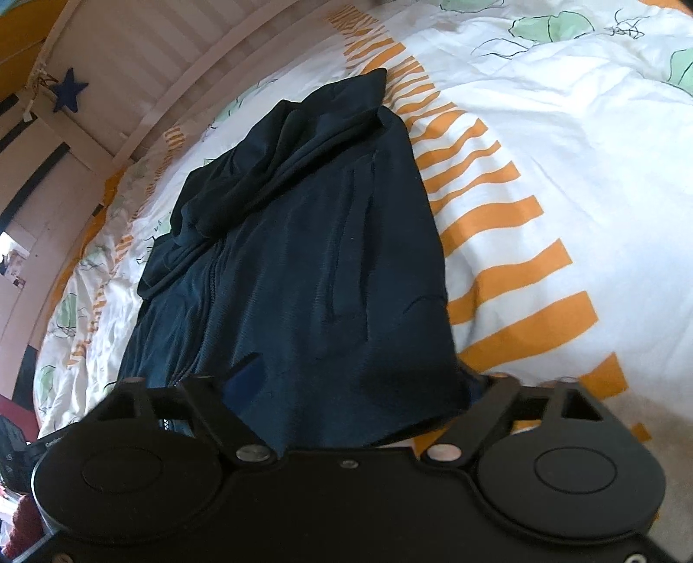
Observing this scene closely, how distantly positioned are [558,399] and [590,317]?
0.161ft

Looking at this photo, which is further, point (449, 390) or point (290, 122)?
point (290, 122)

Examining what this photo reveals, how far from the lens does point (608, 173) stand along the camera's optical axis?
0.11 metres

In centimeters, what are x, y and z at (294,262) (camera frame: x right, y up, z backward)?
(-4.0, 1.6, -22.2)

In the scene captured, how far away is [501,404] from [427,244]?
0.320 feet

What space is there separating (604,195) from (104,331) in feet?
2.46

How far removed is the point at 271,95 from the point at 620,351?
2.356ft

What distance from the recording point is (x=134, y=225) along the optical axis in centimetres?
75.9

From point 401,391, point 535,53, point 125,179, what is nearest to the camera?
point 401,391

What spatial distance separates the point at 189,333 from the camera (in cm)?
26.4

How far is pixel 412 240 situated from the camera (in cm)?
16.3

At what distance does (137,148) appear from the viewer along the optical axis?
118.3 centimetres

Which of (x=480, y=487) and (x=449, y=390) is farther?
(x=449, y=390)

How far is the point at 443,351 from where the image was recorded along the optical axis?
4.95 inches

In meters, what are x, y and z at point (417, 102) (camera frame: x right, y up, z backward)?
(0.060, 0.168, -0.259)

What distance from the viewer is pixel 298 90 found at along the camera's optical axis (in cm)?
54.2

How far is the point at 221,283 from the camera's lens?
0.26m

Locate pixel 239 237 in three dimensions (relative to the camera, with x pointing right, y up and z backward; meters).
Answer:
(-0.106, 0.046, -0.292)

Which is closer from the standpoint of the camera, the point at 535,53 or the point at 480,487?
the point at 480,487

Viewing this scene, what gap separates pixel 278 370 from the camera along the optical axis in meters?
0.17

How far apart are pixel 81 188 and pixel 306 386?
1556mm

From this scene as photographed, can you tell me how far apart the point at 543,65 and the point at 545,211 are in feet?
0.49

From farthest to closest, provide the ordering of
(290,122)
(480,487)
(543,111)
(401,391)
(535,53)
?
(290,122) → (535,53) → (543,111) → (401,391) → (480,487)
